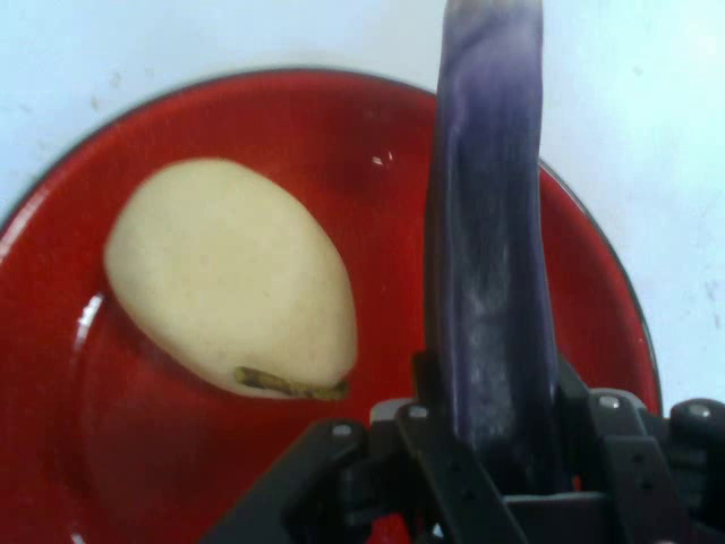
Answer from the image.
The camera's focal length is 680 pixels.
Of the two, the point at x=637, y=60 and the point at x=579, y=343, the farther is the point at x=637, y=60.
Of the two, the point at x=370, y=159 and the point at x=462, y=113, the farther is the point at x=370, y=159.
The camera's distance to the point at x=344, y=85 comes out to 0.263 m.
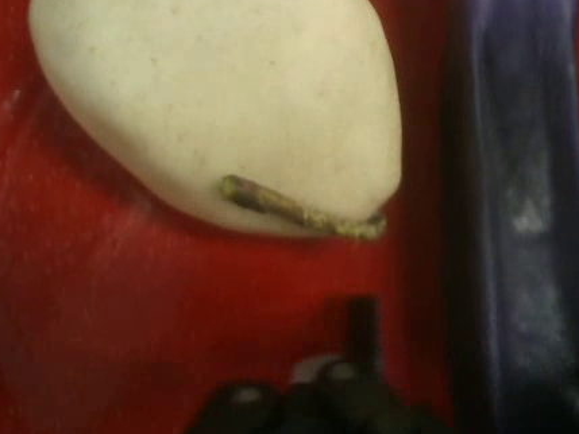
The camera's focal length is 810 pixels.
Of the two, the point at x=267, y=132 and the point at x=432, y=214, the farther is the point at x=432, y=214.
Of the two, the point at x=145, y=293 and the point at x=204, y=16, the farther is the point at x=145, y=293.
The camera's distance to the point at x=45, y=231 comes out to 0.219 m.
